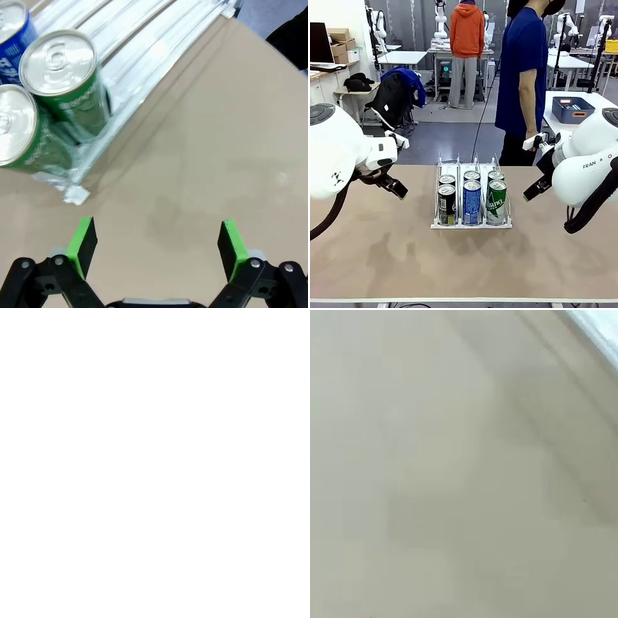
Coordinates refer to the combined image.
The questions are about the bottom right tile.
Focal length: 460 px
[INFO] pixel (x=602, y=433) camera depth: 265mm.
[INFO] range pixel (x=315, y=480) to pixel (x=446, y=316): 140mm.
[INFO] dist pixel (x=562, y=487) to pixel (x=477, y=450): 56mm.
